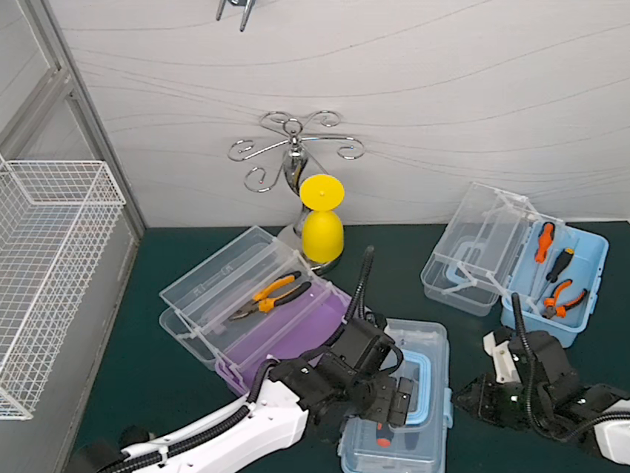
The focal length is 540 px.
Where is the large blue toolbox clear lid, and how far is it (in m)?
(376, 457), 0.805 m
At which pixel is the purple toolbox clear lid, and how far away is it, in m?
(242, 290), 0.988 m
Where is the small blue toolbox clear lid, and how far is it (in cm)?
(476, 264), 103.9 cm
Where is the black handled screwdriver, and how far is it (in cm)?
(562, 261), 116.0 cm
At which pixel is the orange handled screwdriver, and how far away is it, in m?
(548, 233), 1.101 m
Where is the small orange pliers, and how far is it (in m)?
(550, 306), 1.090 m
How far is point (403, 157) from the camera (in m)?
1.14
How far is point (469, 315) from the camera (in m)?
1.09
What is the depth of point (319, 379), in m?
0.61
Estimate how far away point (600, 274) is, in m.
1.07
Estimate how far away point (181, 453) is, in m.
0.47
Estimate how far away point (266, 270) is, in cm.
101.8
